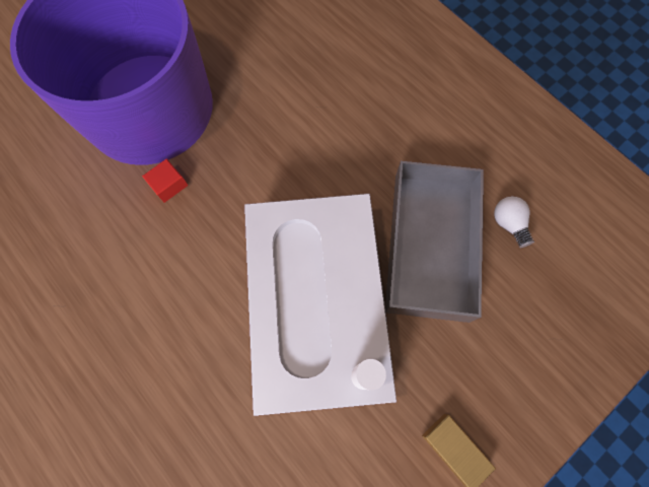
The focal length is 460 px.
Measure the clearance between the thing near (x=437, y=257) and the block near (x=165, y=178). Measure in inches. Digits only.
7.7

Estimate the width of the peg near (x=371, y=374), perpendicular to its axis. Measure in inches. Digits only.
0.7

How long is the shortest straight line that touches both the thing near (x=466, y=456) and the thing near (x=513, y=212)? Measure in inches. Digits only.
6.2

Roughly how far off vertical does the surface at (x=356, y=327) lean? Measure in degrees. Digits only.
90

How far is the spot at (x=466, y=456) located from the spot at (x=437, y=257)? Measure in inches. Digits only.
6.4

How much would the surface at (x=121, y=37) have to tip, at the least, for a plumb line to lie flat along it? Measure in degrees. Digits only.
4

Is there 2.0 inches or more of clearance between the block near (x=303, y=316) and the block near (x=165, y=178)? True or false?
true

